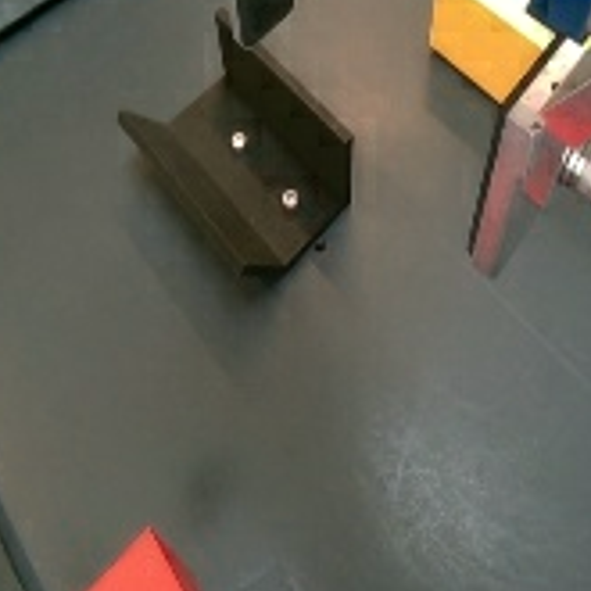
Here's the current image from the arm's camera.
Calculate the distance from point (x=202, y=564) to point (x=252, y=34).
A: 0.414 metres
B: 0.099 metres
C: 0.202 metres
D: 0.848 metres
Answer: C
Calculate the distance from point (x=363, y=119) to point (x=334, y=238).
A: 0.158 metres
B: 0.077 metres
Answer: B
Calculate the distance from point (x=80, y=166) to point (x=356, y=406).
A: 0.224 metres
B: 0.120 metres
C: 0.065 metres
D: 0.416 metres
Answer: A
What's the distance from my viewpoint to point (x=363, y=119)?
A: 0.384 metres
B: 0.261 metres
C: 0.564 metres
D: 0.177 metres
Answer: A
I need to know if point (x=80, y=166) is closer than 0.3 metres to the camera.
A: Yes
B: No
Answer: B
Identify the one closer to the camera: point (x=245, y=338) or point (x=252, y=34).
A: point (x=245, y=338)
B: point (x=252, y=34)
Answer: B
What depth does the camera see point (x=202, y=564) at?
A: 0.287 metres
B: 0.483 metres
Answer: A
